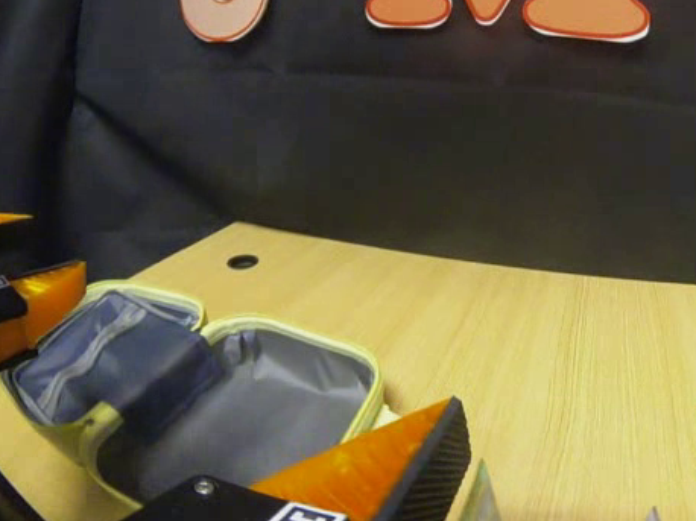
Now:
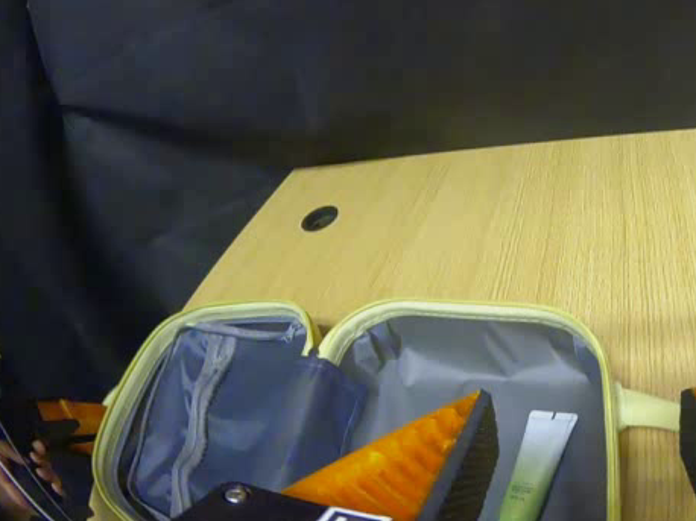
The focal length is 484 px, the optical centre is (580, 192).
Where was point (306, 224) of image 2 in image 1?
[230, 262]
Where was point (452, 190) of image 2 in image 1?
[343, 267]
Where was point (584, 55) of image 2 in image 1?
[466, 186]
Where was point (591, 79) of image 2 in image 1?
[469, 207]
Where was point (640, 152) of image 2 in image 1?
[496, 273]
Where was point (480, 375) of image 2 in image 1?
[306, 386]
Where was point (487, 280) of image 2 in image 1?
[338, 333]
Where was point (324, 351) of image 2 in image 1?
[205, 332]
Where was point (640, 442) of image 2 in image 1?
hidden
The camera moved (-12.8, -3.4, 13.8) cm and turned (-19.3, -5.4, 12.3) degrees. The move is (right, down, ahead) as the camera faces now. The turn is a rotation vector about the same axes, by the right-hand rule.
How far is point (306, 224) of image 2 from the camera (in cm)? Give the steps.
In image 1: (230, 262)
Lens distortion: too large to triangulate
Estimated depth ≈ 57.2 cm
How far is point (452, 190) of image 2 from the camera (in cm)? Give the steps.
In image 1: (343, 267)
Lens distortion: too large to triangulate
Estimated depth ≈ 58.7 cm
